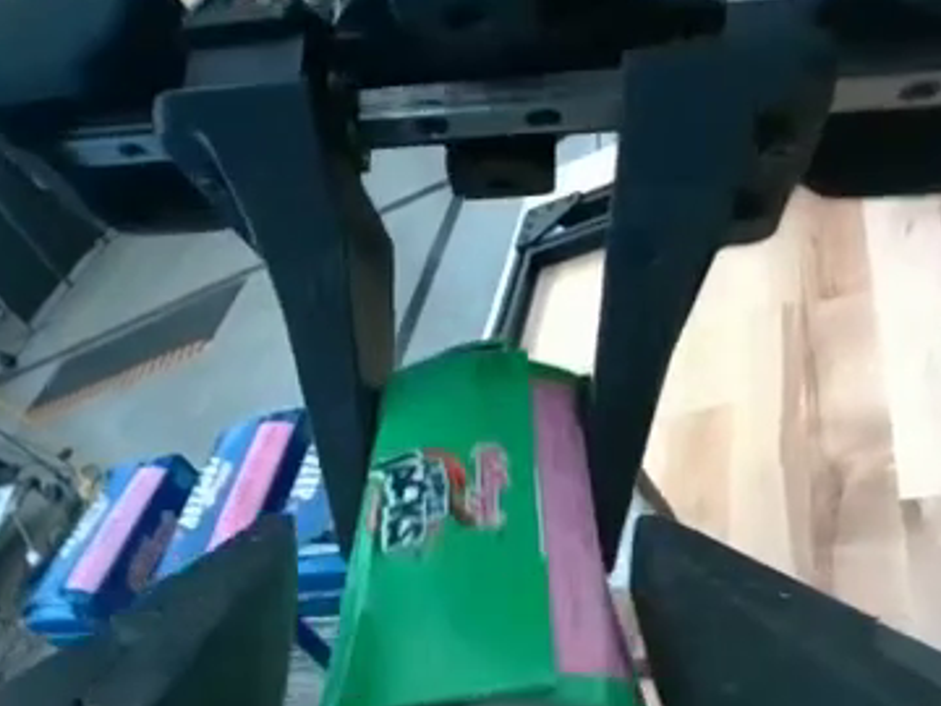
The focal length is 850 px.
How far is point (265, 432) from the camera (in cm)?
28.1
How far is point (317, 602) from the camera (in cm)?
23.3
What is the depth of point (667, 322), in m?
0.12
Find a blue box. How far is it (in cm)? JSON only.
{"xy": [124, 553], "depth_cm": 29.4}
